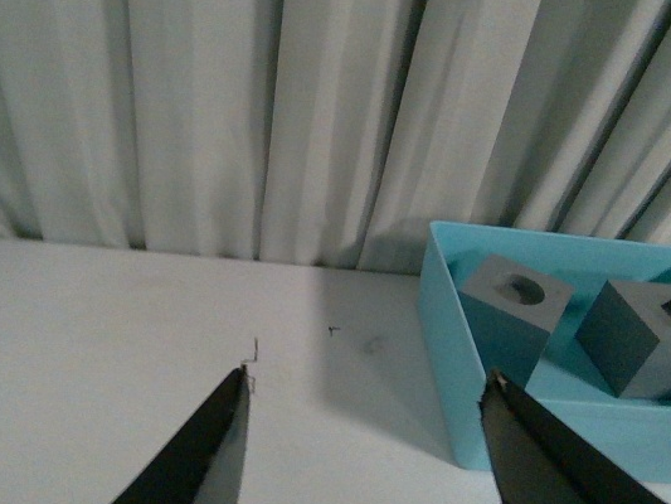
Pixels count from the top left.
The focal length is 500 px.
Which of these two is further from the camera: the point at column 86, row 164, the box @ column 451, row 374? point at column 86, row 164
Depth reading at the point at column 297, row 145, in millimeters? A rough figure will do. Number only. 502
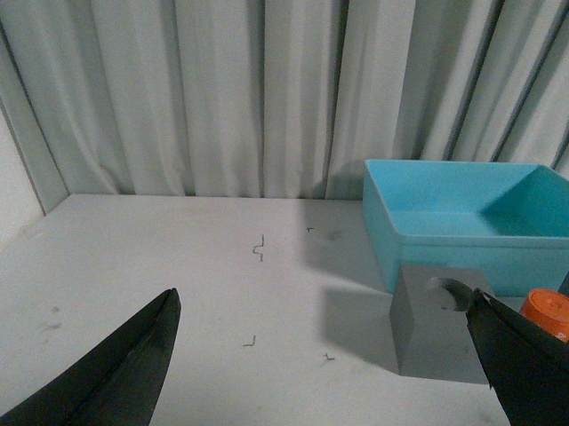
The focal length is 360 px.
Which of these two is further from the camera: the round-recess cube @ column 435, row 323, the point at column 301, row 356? point at column 301, row 356
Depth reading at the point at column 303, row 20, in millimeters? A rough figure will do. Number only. 518
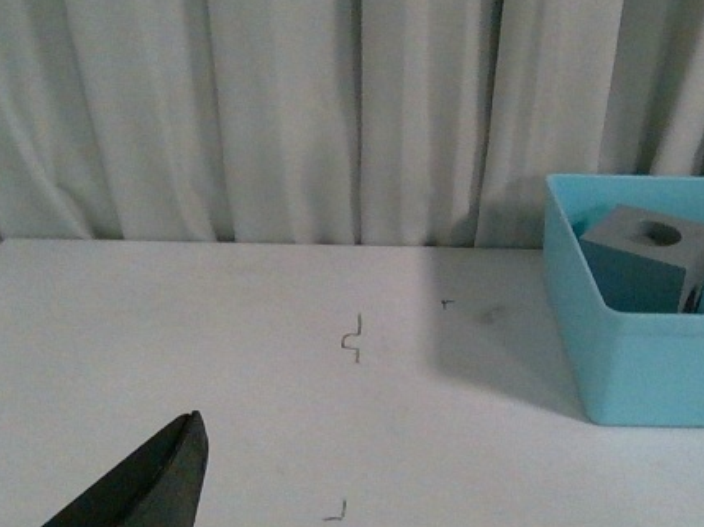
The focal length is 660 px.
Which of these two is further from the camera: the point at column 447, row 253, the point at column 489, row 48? point at column 447, row 253
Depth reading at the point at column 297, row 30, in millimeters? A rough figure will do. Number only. 579
